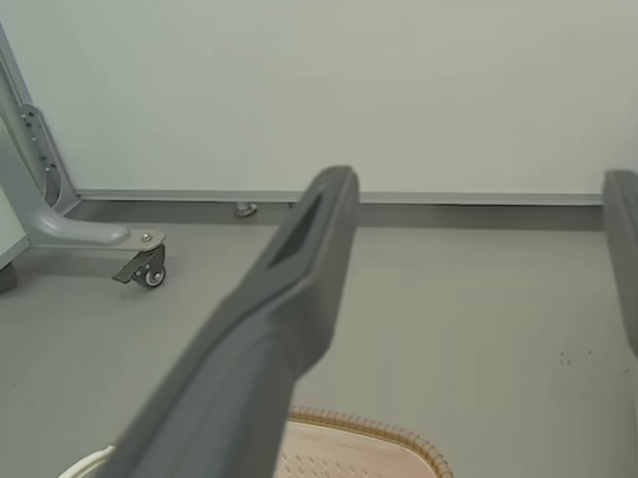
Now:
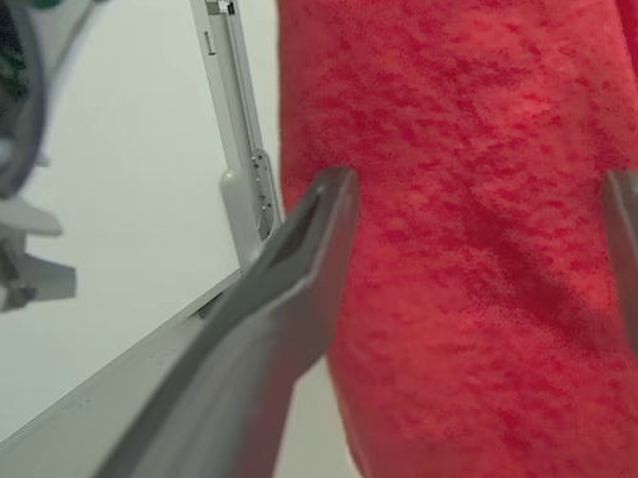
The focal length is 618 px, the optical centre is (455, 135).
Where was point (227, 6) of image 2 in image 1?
out of view
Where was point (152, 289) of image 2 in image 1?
out of view
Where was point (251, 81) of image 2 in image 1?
[7, 30]
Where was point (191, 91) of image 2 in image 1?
out of view
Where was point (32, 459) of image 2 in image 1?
out of view
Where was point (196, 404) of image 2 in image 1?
on the gripper
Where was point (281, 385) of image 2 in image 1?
on the gripper
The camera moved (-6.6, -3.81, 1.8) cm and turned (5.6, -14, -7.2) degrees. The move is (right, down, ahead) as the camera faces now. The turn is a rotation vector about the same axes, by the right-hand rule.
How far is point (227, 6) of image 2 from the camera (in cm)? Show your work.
In image 1: out of view, so can't triangulate
Depth by eye: about 98.8 cm
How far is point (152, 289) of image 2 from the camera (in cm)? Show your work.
In image 1: out of view, so can't triangulate
Depth by eye: about 86.1 cm
